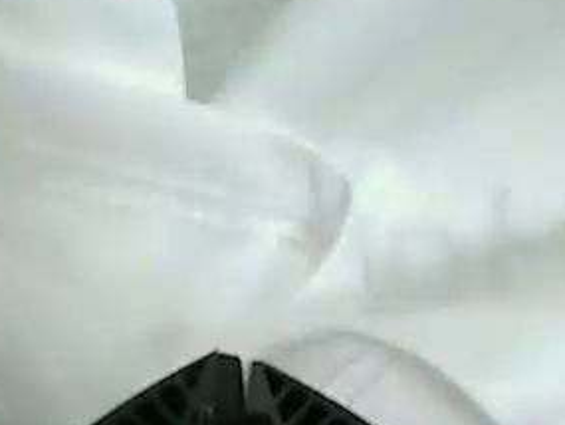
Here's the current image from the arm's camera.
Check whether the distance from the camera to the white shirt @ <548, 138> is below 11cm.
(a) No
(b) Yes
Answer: (a)
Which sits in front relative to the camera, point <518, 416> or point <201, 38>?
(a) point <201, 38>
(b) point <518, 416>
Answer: (b)
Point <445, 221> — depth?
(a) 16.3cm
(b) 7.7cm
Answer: (a)
